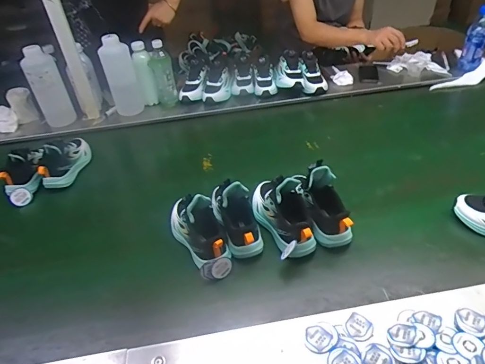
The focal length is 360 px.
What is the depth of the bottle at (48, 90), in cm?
115.4
